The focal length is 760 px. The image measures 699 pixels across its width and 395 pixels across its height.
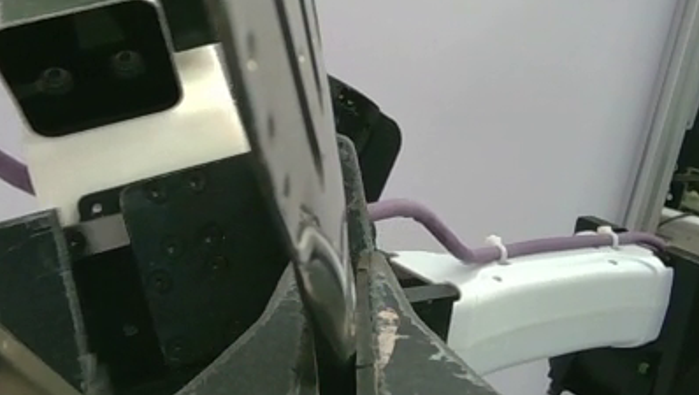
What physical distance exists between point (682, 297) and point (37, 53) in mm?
384

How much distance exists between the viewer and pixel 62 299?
0.609 ft

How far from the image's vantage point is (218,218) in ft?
0.64

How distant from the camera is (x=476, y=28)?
710 millimetres

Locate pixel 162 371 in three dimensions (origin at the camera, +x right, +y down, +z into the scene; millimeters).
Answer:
(-48, 44, 195)

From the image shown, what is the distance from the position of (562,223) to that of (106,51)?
0.66 m

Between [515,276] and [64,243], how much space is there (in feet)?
0.83

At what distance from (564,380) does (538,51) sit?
35.2 centimetres

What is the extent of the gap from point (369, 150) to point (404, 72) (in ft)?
1.36

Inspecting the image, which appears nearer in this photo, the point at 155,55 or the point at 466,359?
the point at 155,55

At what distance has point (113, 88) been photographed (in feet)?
0.65

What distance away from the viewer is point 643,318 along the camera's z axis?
0.44m

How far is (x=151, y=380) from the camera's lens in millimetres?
193

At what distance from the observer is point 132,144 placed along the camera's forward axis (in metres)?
0.20

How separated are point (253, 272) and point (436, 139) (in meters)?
0.54

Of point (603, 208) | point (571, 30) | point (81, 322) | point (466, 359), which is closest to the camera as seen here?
point (81, 322)

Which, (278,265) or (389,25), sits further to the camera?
(389,25)

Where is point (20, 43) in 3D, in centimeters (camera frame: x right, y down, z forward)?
(-7.9, -3.7, 18.0)

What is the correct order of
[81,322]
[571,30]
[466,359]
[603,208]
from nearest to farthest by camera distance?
[81,322]
[466,359]
[571,30]
[603,208]

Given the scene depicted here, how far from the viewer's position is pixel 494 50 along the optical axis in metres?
0.72

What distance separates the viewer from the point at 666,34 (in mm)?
762

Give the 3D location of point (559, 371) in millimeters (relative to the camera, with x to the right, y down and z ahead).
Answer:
(138, 114, 502)

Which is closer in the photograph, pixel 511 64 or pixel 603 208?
pixel 511 64
